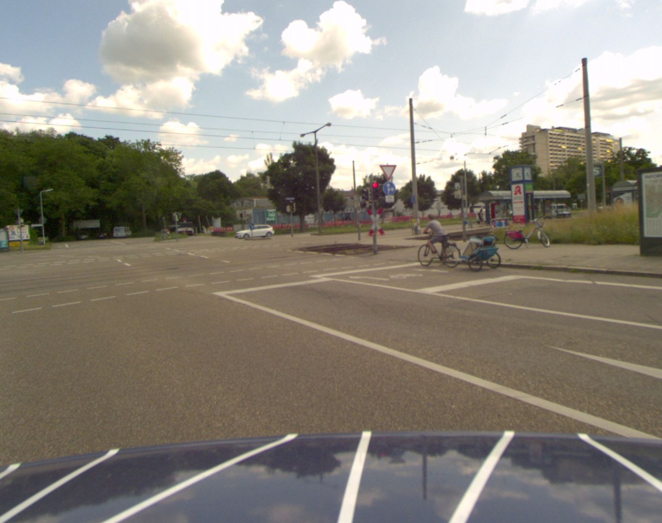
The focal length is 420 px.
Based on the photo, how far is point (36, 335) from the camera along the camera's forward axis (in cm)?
796

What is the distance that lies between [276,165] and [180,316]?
48.5 meters

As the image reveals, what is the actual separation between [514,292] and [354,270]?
6.42m

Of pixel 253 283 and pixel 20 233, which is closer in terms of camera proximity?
pixel 253 283

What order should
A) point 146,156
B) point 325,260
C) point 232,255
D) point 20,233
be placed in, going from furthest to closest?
point 146,156 → point 20,233 → point 232,255 → point 325,260

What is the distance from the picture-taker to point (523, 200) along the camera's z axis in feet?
68.4

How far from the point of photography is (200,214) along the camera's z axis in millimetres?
75577

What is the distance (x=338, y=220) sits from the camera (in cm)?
7220

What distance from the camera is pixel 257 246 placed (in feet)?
96.1

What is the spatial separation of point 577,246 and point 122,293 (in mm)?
14994

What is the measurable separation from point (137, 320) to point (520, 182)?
19126mm

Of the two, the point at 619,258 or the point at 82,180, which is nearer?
the point at 619,258

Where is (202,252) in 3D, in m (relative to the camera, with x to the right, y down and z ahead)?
(-8.00, -0.71, 27.53)

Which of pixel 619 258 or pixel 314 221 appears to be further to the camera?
pixel 314 221

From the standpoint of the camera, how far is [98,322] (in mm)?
8557

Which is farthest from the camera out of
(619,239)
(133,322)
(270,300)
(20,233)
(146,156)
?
(146,156)

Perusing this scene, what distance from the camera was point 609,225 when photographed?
52.5 ft

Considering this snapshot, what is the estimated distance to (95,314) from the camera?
31.0 feet

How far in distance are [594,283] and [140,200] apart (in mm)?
73190

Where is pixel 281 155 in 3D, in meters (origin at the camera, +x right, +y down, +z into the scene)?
(-6.31, -14.18, 55.58)

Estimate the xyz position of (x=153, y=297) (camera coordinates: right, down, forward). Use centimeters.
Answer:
(-433, 85, 1104)

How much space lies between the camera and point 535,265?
11753 mm

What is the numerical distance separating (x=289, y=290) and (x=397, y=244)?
57.8 feet
